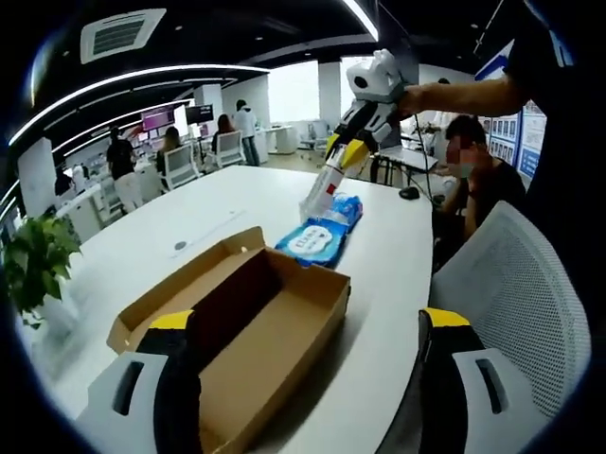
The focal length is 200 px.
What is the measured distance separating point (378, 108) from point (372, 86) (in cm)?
3.6

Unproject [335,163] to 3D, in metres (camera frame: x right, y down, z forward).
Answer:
(0.037, -0.089, 0.277)

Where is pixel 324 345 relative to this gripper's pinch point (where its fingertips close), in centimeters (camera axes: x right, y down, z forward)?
(2.1, 11.0, 10.6)

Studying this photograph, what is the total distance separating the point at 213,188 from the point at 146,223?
0.363m

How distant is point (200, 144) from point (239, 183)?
325.1 cm

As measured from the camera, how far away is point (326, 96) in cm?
436.7

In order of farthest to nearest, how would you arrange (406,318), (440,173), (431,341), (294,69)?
(294,69) > (440,173) > (406,318) > (431,341)

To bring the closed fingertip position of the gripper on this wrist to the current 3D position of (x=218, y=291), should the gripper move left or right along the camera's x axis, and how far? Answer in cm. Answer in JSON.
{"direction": "left", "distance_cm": 12.6}

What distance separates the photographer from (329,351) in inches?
9.85

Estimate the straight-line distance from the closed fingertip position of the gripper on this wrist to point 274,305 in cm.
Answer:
22.5

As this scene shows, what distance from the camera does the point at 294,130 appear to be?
4648mm

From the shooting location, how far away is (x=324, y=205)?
0.968 ft

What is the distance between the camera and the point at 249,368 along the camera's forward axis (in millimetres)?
221

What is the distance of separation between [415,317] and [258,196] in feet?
2.133

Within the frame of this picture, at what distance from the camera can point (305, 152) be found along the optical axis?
4.763 metres

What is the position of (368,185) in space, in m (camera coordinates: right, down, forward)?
(0.245, -0.163, 0.804)

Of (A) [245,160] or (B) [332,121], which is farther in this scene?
(B) [332,121]

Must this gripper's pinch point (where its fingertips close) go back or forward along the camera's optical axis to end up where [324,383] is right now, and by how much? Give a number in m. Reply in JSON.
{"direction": "forward", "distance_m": 0.082}

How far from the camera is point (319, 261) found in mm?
376

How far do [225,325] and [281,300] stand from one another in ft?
0.362

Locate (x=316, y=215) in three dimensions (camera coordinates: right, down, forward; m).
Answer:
(0.010, -0.014, 0.297)

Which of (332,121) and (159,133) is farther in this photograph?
(332,121)

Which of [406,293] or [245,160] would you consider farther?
[245,160]

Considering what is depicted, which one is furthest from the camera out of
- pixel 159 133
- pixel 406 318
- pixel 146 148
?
pixel 146 148

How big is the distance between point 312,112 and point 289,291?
17.545ft

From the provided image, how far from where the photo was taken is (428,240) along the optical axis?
468mm

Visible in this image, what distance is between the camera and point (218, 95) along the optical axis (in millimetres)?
4988
